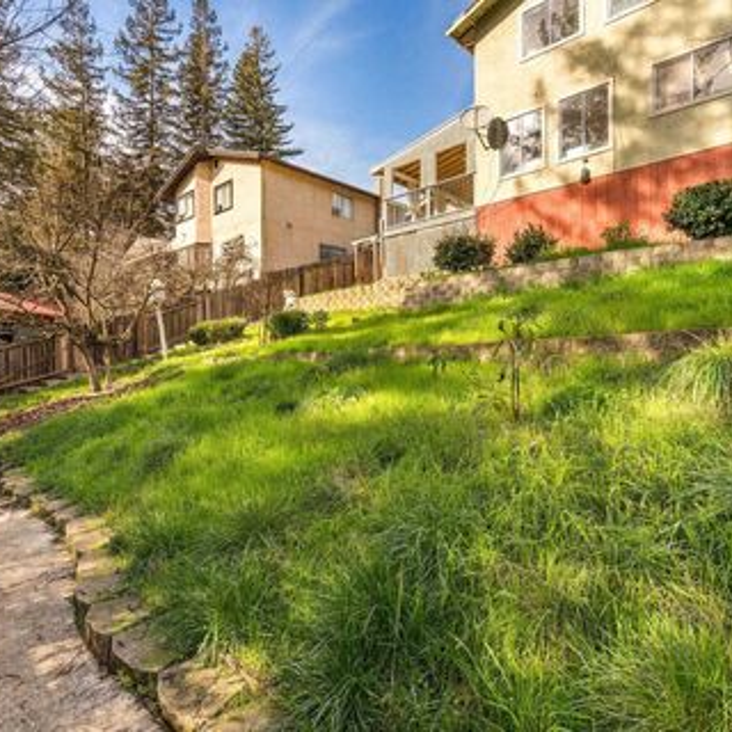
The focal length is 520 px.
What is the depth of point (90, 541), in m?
3.64
